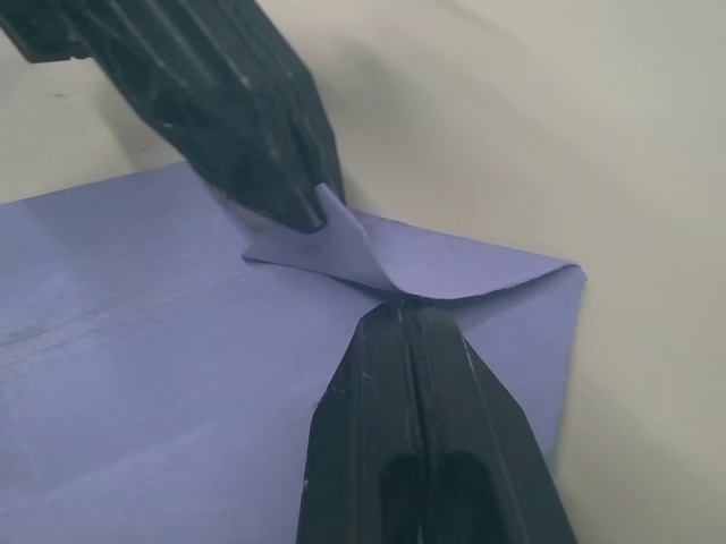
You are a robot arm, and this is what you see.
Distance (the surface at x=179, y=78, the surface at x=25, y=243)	6.5 cm
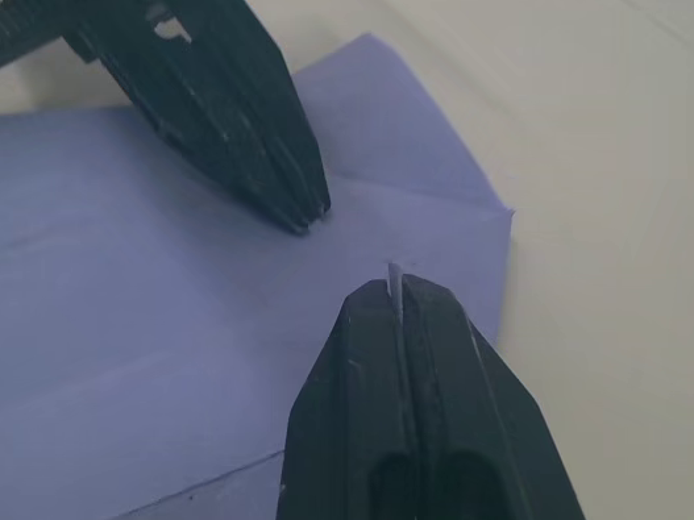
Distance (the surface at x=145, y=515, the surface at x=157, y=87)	8.7 cm
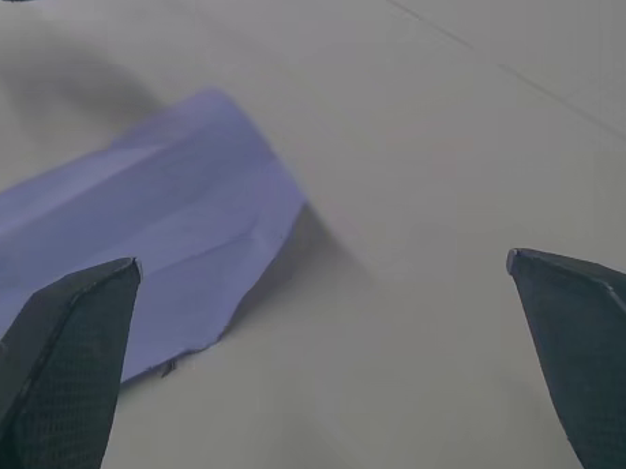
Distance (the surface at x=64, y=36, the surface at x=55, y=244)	15.6 cm
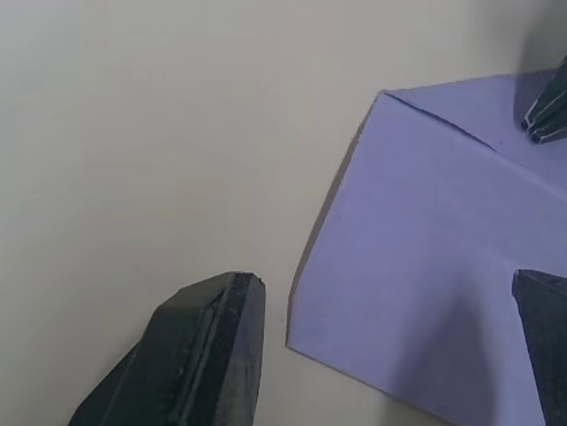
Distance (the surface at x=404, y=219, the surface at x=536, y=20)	10.2 cm
